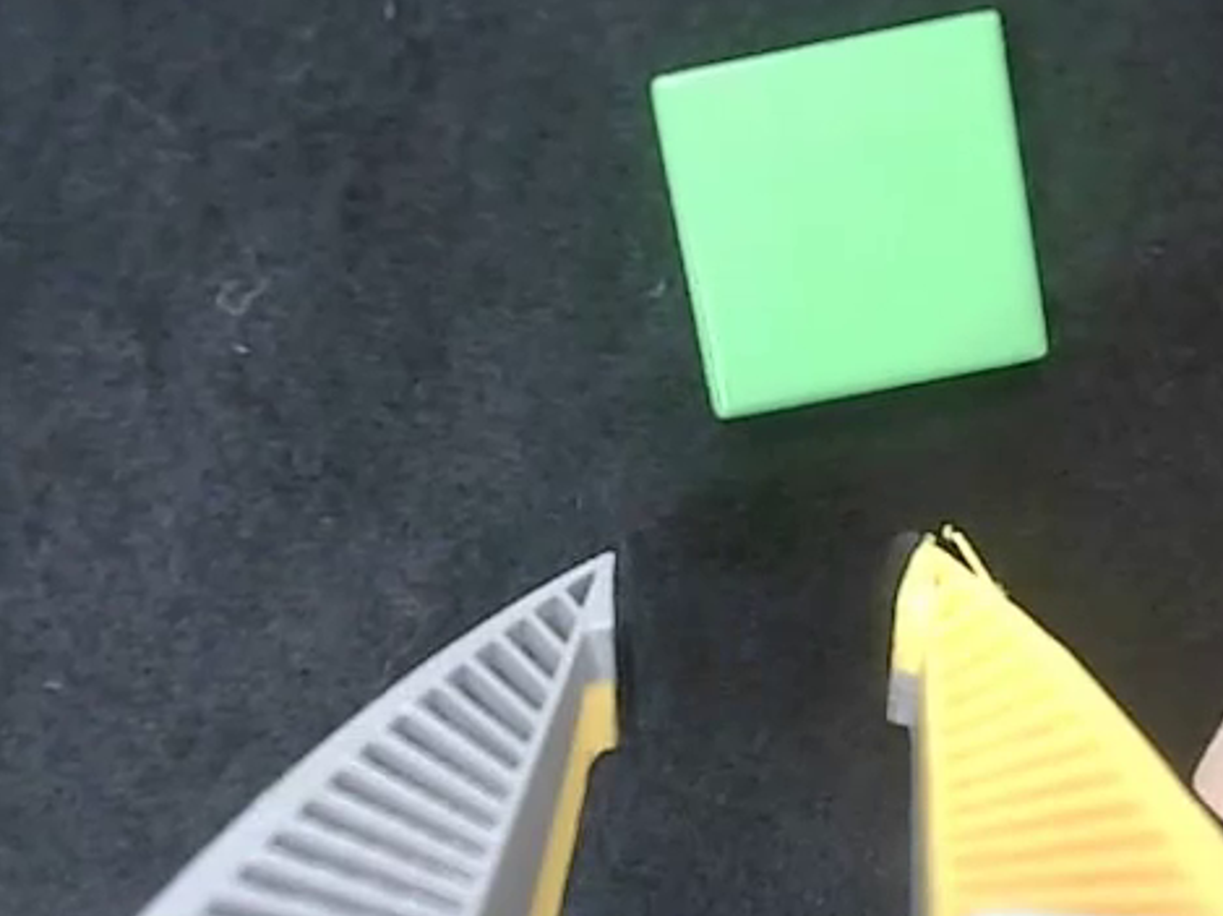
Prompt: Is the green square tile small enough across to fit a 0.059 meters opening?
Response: Yes

